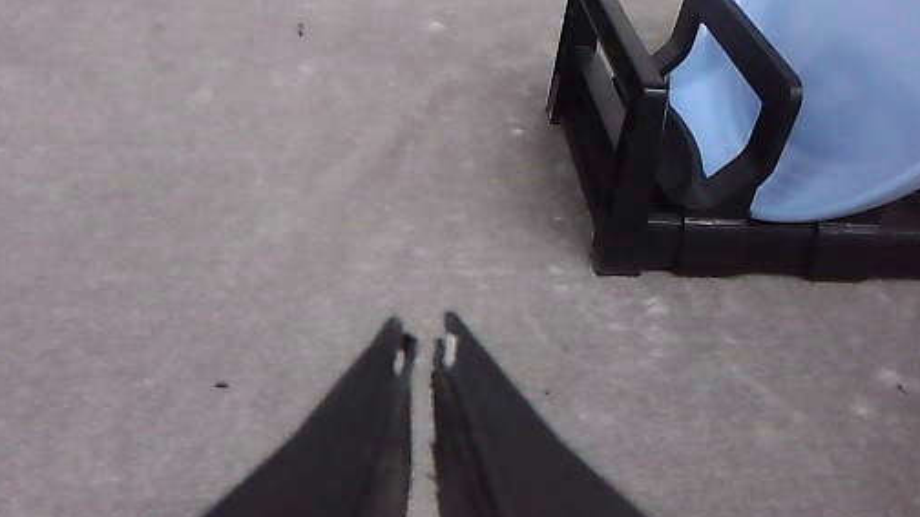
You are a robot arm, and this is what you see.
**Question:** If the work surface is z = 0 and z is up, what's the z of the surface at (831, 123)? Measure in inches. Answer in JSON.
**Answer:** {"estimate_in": 2}

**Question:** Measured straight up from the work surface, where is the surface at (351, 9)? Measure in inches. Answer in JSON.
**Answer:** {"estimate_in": 0}

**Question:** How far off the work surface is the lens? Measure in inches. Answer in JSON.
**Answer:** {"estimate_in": 8}

